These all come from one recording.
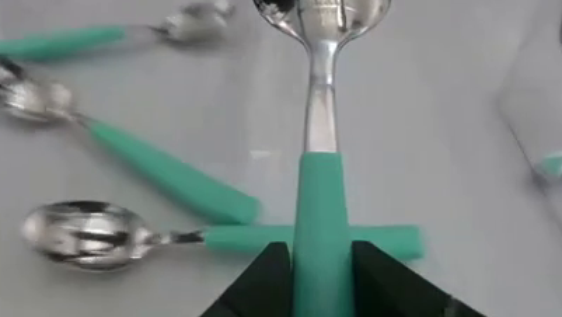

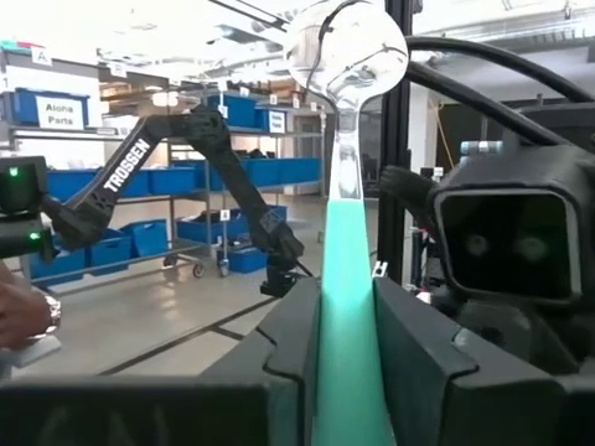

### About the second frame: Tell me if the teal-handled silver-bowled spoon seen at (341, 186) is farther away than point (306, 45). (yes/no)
no

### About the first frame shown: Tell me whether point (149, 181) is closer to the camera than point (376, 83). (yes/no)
yes

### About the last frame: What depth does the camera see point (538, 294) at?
143 millimeters

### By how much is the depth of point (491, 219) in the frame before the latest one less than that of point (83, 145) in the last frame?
3393 millimeters

